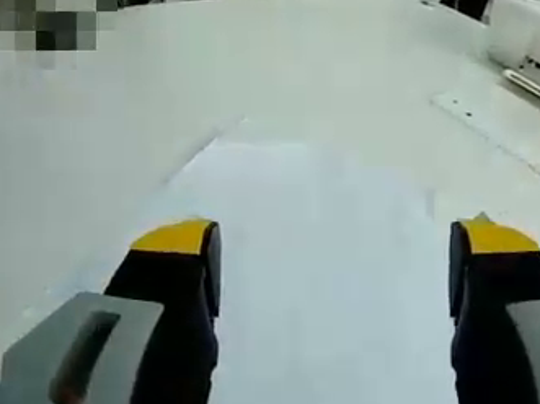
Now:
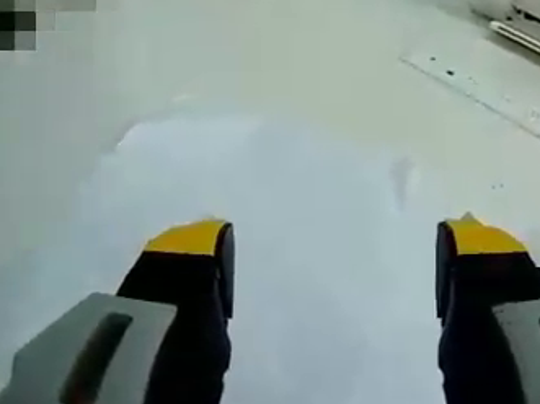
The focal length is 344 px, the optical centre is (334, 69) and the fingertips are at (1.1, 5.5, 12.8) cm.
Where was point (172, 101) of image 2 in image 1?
[219, 125]
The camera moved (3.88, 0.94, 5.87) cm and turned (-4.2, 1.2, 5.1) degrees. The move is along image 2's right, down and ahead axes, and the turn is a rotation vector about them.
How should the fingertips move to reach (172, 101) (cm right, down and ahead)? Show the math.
In image 1: (219, 125)
Lens distortion: too large to triangulate
Depth ≈ 28.1 cm
Right of the camera ≈ -14.4 cm
Down from the camera ≈ 2.9 cm
Offset = (right, down, depth) - fingertips = (-14.4, 2.9, 28.1) - (1.1, 5.5, 12.8) = (-15.5, -2.6, 15.3) cm
Between the fingers? no
